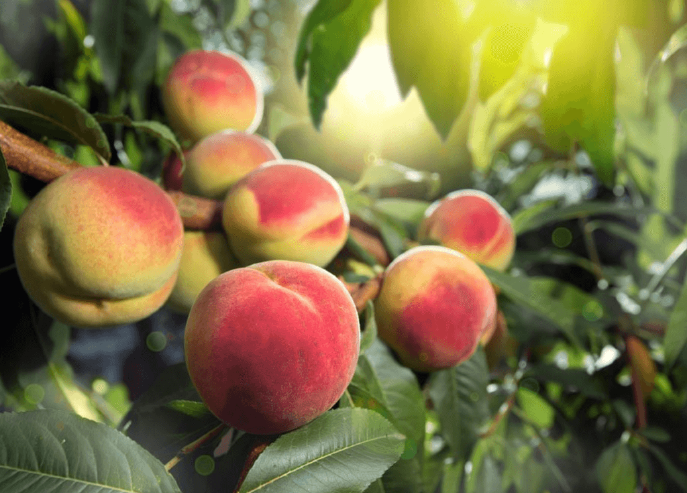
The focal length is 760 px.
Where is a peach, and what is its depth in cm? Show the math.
Position in the image: (272, 345)
Opposite edges: (202, 398), (345, 289)
Apparent size = sqrt((345 - 202)^2 + (398 - 289)^2) = 180 px
Real size ≈ 7.3 cm
Distance from the camera = focal length * real size / apparent size = 760 * 7.3 / 180 = 30.8 cm
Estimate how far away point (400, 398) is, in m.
0.409
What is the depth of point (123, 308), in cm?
39.3
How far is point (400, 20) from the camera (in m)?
0.407
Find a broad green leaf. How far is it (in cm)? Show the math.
Position in the image: (583, 96)
Opposite edges: (590, 11), (601, 178)
Apparent size = sqrt((601 - 590)^2 + (178 - 11)^2) = 167 px
Real size ≈ 9.0 cm
Distance from the camera = focal length * real size / apparent size = 760 * 9.0 / 167 = 41.0 cm
